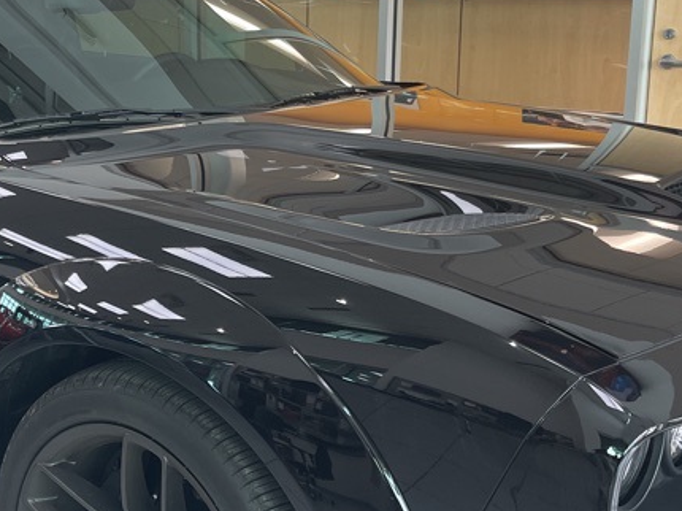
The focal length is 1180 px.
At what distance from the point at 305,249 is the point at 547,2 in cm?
499

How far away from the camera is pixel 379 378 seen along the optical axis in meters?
1.45

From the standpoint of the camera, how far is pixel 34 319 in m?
1.77

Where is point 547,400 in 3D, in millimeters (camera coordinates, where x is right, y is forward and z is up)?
(228, 1359, -163)

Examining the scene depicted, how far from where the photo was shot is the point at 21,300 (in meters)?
1.80

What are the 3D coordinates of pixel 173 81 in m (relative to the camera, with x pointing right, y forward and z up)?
(-0.36, 2.51, 0.37)

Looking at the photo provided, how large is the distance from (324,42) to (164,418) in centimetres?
166

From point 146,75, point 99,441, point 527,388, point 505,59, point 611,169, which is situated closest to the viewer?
point 527,388

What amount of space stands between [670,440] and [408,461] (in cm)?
30

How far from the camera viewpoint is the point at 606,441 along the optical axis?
1.33 metres

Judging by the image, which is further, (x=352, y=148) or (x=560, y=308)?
(x=352, y=148)

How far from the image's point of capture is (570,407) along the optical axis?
4.43 feet

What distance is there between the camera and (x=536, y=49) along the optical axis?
21.1 ft

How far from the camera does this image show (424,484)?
1.42 m

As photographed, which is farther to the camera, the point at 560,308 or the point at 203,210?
the point at 203,210

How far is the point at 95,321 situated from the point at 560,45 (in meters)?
4.98

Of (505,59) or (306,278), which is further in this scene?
(505,59)

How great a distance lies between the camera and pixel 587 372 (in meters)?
1.37

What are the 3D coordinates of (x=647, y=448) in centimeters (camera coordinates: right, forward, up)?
(34, 137, -22)

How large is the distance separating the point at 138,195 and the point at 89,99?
562 millimetres

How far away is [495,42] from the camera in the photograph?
259 inches

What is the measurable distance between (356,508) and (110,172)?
0.80 m

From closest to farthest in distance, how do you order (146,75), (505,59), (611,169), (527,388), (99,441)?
(527,388), (99,441), (611,169), (146,75), (505,59)
